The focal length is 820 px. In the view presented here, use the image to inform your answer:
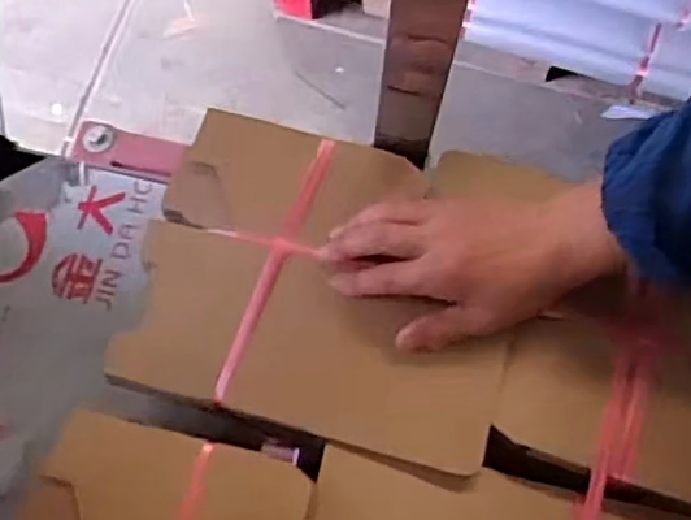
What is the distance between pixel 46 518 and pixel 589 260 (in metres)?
0.377

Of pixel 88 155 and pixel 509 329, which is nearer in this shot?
pixel 509 329

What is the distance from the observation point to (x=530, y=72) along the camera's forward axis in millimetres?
1666

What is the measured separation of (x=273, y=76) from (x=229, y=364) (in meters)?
1.221

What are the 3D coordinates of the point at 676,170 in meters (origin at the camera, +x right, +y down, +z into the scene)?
(0.200, -0.054, 0.494)

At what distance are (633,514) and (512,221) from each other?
0.661ft

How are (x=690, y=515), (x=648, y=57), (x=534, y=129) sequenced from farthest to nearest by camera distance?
1. (x=534, y=129)
2. (x=648, y=57)
3. (x=690, y=515)

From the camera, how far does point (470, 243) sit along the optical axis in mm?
517

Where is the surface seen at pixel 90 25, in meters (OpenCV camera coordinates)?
(-0.580, -0.533, 1.888)

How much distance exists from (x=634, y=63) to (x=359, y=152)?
3.200 feet

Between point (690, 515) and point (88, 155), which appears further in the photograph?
point (88, 155)

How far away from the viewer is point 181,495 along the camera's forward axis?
53.1 centimetres

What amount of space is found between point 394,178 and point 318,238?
0.069m

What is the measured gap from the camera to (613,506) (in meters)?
0.522

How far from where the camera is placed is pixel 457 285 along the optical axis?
52.0 cm

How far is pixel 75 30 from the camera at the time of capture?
187.4 cm

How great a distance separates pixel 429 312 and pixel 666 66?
1022mm

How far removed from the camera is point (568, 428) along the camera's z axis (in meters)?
0.526

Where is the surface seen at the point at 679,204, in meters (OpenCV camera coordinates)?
(0.207, -0.034, 0.505)

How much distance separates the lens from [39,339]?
2.518 feet

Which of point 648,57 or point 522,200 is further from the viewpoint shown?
point 648,57

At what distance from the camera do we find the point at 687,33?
4.249ft

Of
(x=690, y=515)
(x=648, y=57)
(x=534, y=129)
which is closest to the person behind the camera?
(x=690, y=515)
